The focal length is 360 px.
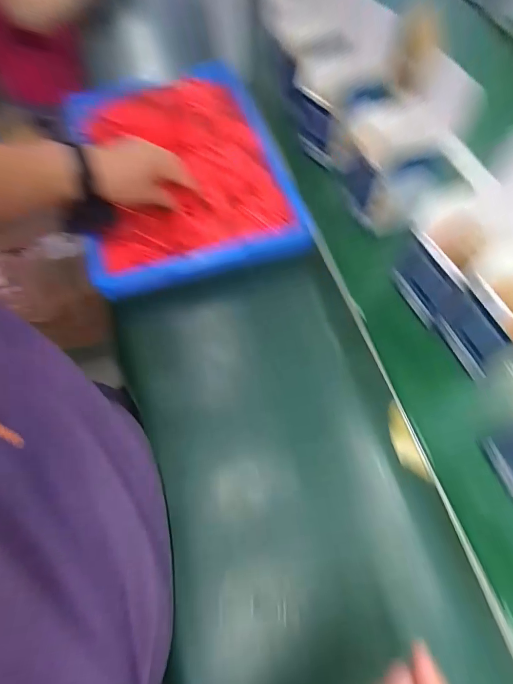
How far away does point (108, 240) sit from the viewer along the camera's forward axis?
0.51 meters

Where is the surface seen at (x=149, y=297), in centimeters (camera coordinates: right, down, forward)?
(-14.1, -5.9, 47.6)

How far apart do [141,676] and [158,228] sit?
1.560 ft

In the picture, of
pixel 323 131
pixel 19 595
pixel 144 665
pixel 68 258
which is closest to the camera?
pixel 19 595

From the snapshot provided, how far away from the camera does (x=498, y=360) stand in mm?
379

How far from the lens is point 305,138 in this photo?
57.5cm

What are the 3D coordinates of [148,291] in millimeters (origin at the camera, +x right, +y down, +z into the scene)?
(-142, -67, 472)

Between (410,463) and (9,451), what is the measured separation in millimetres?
362

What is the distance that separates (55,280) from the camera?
43.7 centimetres

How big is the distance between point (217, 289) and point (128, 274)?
11.5cm

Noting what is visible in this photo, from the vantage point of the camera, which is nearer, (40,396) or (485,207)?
(40,396)

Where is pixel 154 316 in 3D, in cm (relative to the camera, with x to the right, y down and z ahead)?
(-13.7, -3.4, 48.3)

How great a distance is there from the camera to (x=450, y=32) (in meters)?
0.57

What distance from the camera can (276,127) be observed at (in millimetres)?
590

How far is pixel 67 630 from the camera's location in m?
0.20

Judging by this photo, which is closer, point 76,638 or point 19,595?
point 19,595

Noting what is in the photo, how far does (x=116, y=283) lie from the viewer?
0.46m

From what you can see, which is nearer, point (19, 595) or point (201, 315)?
point (19, 595)

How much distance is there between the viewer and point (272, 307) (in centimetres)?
49.4

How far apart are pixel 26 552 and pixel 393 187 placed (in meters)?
0.51

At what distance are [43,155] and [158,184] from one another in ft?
0.46

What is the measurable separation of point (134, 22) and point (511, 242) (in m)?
1.28

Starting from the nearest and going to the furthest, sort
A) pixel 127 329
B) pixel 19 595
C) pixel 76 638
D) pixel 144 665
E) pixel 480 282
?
pixel 19 595, pixel 76 638, pixel 144 665, pixel 480 282, pixel 127 329
